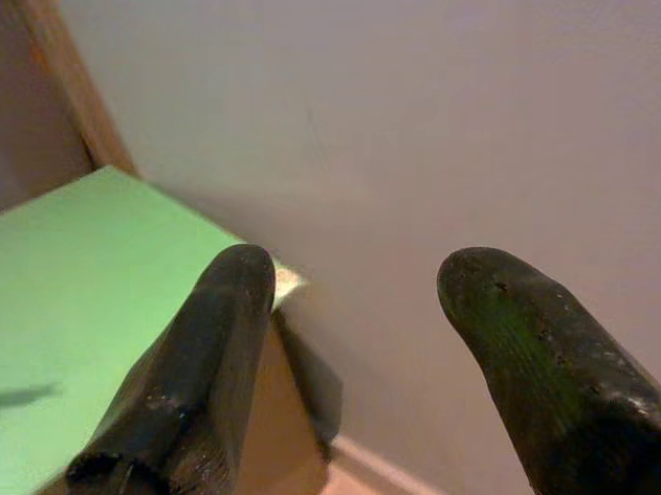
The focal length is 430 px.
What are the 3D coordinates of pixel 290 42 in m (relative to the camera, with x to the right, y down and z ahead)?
(-0.029, -0.151, 0.311)

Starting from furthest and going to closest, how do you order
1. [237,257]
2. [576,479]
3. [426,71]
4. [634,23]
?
[426,71], [634,23], [237,257], [576,479]

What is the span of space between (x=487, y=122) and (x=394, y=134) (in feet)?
0.226

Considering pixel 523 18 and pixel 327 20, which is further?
pixel 327 20

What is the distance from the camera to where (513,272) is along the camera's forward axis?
8.0 cm

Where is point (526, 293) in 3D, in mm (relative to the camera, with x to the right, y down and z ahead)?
(34, 8, 73)

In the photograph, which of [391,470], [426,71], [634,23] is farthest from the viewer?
[391,470]

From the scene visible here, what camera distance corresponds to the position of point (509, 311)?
2.92 inches

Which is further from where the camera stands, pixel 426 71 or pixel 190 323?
pixel 426 71

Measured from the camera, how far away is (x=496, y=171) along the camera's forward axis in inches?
10.89

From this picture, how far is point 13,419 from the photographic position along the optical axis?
0.322 metres

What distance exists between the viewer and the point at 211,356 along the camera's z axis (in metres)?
0.062

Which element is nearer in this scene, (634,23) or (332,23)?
(634,23)

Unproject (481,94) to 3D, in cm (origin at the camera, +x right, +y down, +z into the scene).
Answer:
(9.0, -9.1, 25.2)

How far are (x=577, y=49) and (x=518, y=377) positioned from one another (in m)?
0.207

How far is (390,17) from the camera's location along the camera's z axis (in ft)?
0.837

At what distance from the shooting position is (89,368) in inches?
13.45

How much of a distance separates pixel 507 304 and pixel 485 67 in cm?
20.9

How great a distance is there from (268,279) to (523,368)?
0.056m

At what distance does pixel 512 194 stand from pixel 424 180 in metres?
0.064

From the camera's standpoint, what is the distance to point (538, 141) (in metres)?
0.250

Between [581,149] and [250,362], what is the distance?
238 mm

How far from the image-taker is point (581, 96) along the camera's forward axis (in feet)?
0.730
